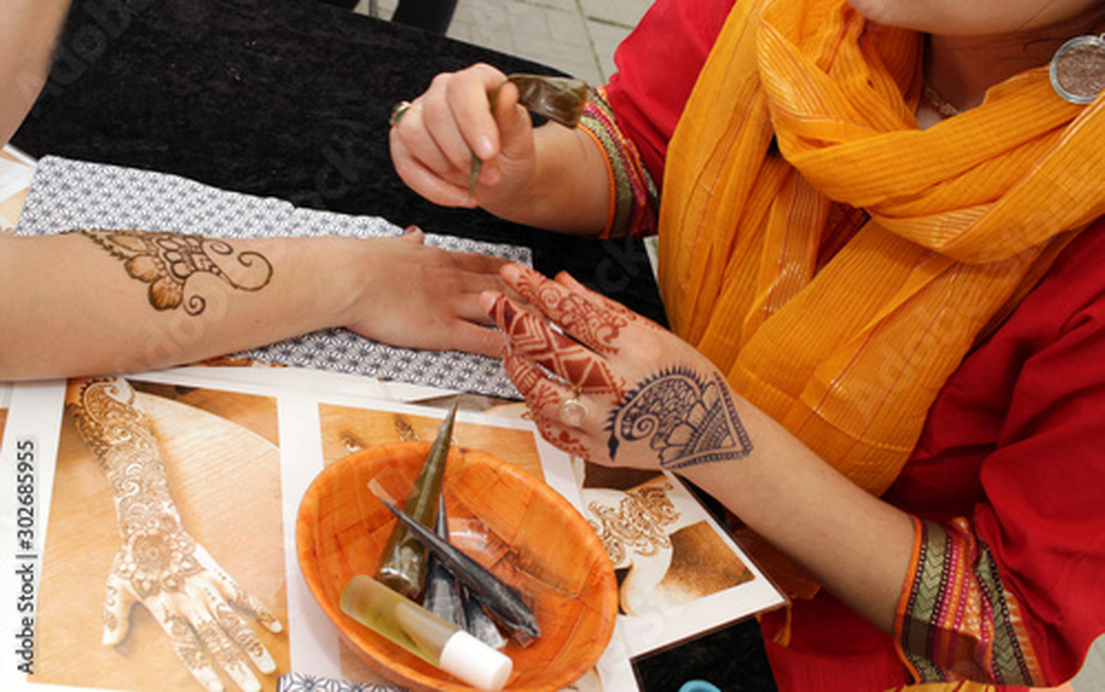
the depth at the white bottle cap at (476, 662)? Tell me briefly.
The camera is 0.706 meters from the white bottle cap at (476, 662).
How far should the jaws open to grab the white bottle cap at (476, 662)? Tell me briefly.
My estimate is 0.022 meters.
how long is the white bottle cap at (476, 662)
Tell me briefly.
Looks like 0.037 meters.
How far back from the lens is the black and white geometric cloth at (255, 219)? Tell me briefly.
0.995 meters, roughly.
Report the point-to-point distance between the black and white geometric cloth at (255, 219) and the white bottle cap at (476, 662). Tell me briefly.
It's about 0.424 meters.
